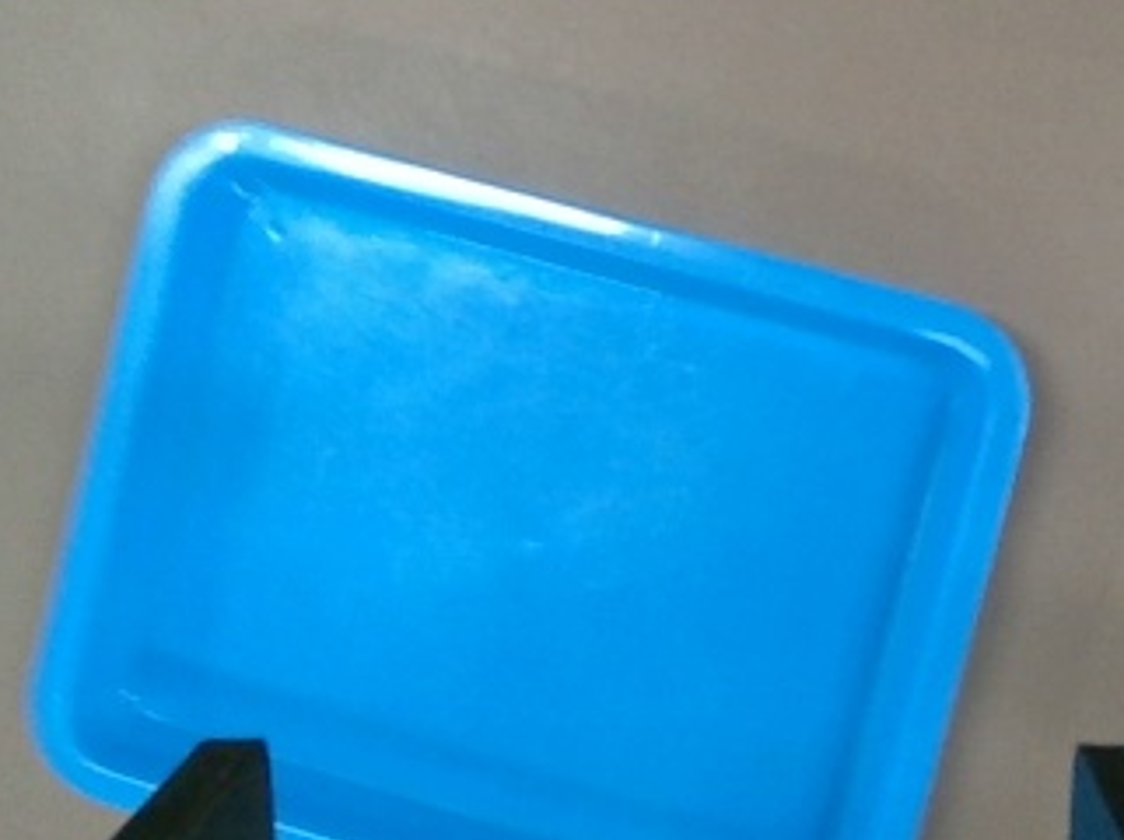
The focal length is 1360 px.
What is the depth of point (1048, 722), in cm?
51.3
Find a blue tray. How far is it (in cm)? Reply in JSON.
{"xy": [572, 526], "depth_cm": 52.4}
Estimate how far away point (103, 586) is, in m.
0.516
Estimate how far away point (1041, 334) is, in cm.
51.1
